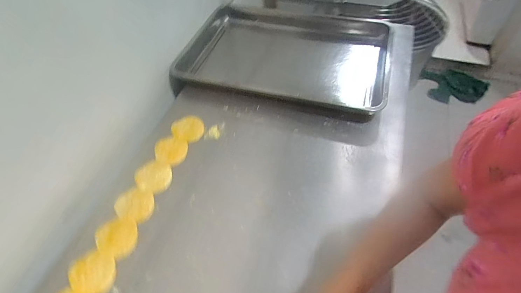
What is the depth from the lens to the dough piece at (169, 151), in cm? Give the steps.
Edges: (154, 151), (187, 151)
True span across the line of sight ≈ 8.2 cm
Span in the image = 187 − 154 = 33 px
Focal length ≈ 270 px
Depth = focal length × true span / span in the image = 270 × 8.2 / 33 = 67.1 cm
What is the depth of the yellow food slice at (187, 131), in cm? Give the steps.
Edges: (170, 129), (205, 129)
True span across the line of sight ≈ 8.8 cm
Span in the image = 205 − 170 = 35 px
Depth = focal length × true span / span in the image = 270 × 8.8 / 35 = 67.9 cm
